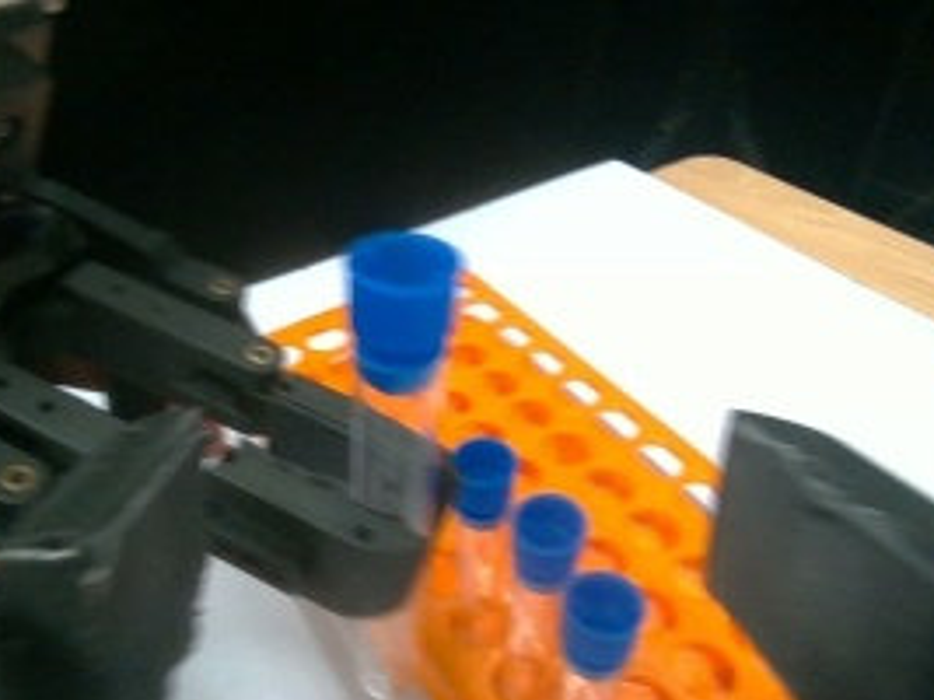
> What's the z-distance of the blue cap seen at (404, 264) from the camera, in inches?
4.3 in.
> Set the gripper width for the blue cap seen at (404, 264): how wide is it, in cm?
1.4 cm.
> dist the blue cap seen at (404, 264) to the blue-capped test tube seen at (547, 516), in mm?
78 mm.
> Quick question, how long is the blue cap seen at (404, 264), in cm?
2.3 cm.
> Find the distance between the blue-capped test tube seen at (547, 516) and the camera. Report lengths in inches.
6.5 in.
